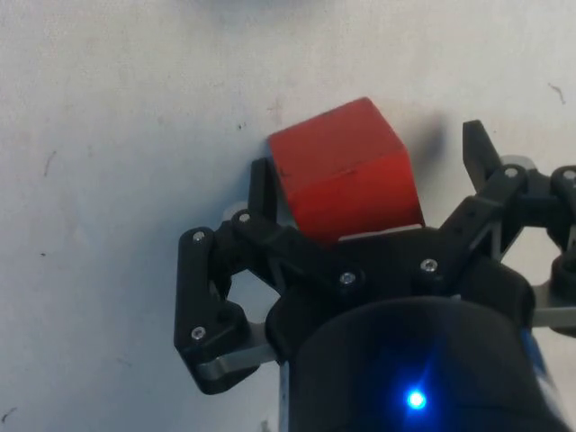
Input: For this image, is the camera closer to pixel [546, 157] or not, when compared with the red block at [346, 169]? Write 1 for yes and 0 for no.
Output: 0
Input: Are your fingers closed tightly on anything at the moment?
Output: No, the fingers look open.
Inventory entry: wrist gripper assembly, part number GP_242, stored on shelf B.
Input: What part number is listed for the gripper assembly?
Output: GP_242
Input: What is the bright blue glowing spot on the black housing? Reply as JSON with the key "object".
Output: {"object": "indicator light"}
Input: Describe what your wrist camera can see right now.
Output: A red block sits on a pale, slightly scuffed surface, between the open fingers of a black gripper. The gripper's body fills the lower part of the view, with a bright blue light glowing on it.
